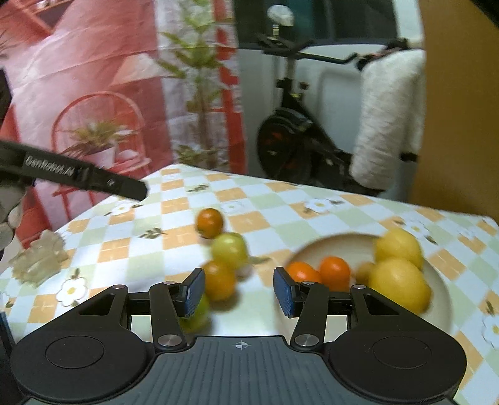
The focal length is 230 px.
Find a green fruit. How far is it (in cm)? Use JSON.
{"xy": [229, 249], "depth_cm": 25.0}
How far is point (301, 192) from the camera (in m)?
0.444
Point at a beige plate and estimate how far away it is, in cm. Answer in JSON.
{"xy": [354, 248], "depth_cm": 26.5}
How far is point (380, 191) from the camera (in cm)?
71.3
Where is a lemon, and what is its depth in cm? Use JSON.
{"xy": [397, 242], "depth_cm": 20.4}
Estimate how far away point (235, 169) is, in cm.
119.8
